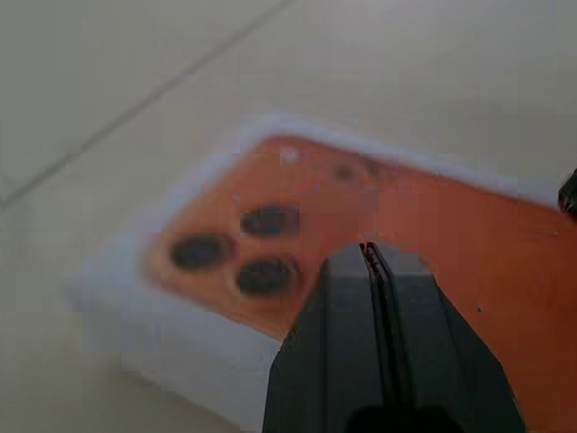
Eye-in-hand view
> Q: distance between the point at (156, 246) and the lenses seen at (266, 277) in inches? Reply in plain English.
A straight line from the point at (156, 246) to the lenses seen at (266, 277) would be 1.3 in long.
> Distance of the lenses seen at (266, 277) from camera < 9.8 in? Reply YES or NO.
YES
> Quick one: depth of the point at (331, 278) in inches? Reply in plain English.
The depth of the point at (331, 278) is 3.0 in.
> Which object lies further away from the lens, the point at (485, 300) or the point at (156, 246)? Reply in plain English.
Between the point at (156, 246) and the point at (485, 300), the one that lies farther from the camera is the point at (156, 246).
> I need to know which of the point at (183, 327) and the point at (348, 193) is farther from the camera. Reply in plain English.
Between the point at (183, 327) and the point at (348, 193), the object deeper in the scene is the point at (348, 193).
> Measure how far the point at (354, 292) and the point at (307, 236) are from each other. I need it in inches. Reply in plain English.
Taking depth into account, the point at (354, 292) and the point at (307, 236) are 2.2 in apart.
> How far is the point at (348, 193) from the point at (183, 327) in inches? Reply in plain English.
distance from the point at (348, 193) to the point at (183, 327) is roughly 2.4 in
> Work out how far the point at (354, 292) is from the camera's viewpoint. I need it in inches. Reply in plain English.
The point at (354, 292) sits 2.8 in from the camera.
